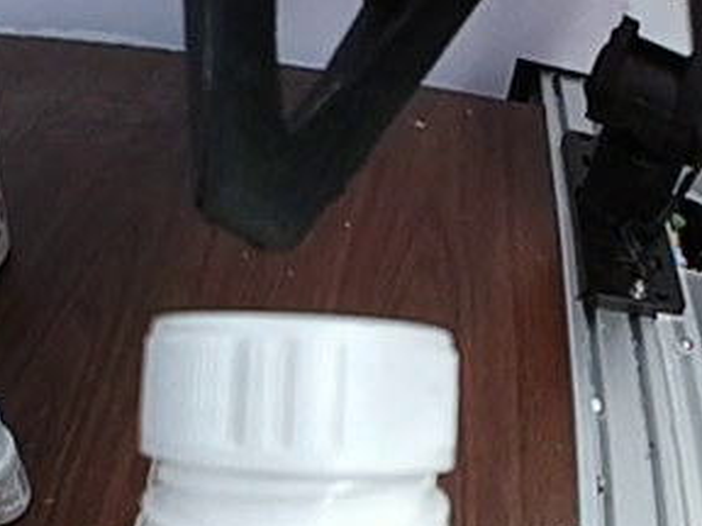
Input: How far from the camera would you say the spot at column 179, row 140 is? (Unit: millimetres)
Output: 590 mm.
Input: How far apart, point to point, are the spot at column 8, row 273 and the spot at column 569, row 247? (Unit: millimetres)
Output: 362 mm.
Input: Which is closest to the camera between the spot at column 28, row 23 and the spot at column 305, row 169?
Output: The spot at column 305, row 169.
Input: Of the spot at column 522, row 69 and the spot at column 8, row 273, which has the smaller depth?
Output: The spot at column 8, row 273.
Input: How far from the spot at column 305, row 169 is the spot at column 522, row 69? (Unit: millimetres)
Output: 671 mm.
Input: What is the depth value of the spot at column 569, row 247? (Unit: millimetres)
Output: 542 mm.
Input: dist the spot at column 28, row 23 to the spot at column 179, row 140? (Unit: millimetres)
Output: 311 mm.
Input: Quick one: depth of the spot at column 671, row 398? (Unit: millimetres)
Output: 444 mm.
